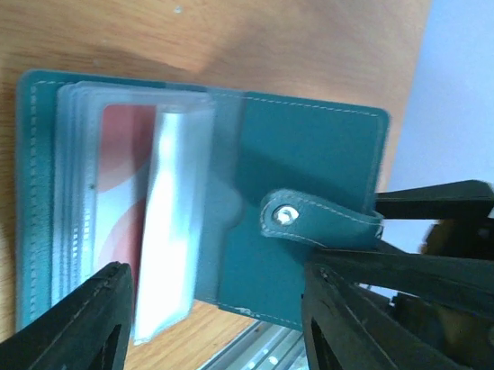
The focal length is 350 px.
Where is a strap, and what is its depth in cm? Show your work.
Pixel: (296, 216)
Edge pixels: (262, 209), (380, 234)
Size in pixels = √((380 - 262)² + (234 - 209)²) = 121 px
Physical size ≈ 4.6 cm
Distance from the camera = focal length × physical size / size in pixels = 350 × 4.6 / 121 = 13.3 cm
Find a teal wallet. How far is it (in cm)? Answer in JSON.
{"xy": [292, 177], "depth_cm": 13.9}
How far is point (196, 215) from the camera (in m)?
0.144
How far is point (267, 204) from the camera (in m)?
0.138
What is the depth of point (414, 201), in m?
0.164
